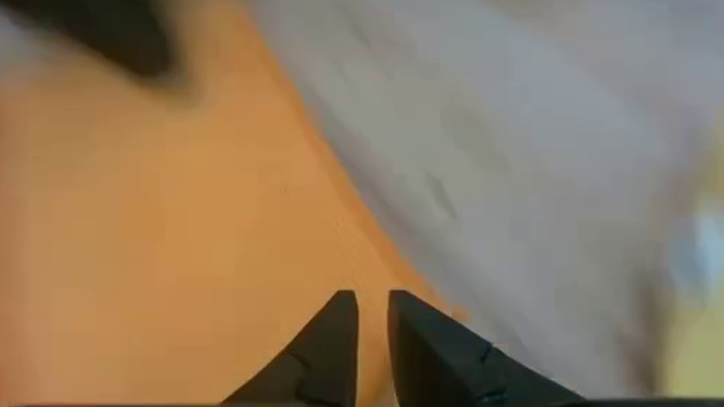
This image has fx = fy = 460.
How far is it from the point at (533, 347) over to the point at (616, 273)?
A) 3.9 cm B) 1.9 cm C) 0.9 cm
A
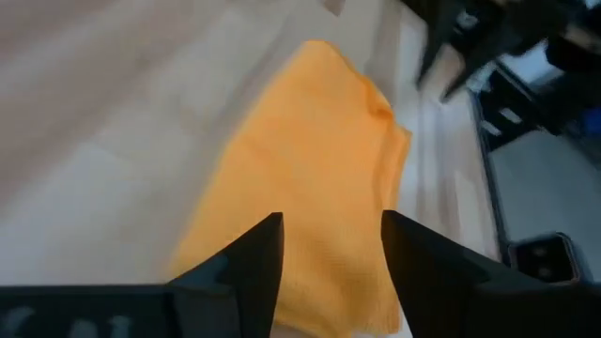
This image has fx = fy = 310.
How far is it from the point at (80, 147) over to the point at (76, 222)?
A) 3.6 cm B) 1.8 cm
A
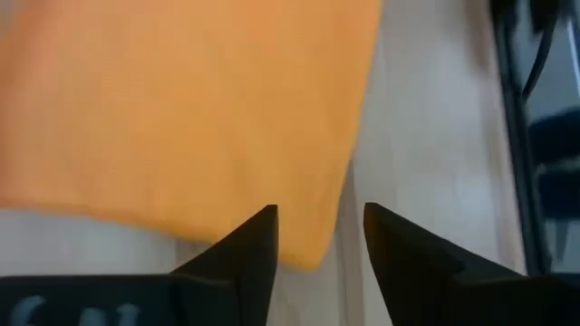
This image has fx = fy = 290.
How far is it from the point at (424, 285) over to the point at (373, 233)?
2.9 cm
